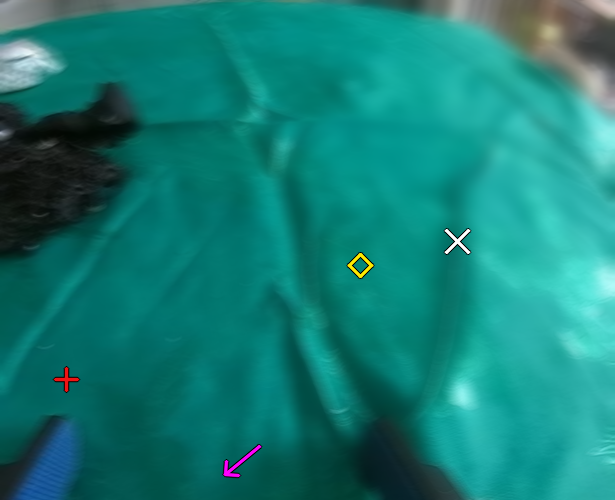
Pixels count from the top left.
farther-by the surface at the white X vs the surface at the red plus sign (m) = 0.071
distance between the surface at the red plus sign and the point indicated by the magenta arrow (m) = 0.058
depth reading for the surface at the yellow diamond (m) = 0.164
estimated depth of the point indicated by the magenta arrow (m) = 0.101
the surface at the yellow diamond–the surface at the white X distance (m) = 0.051
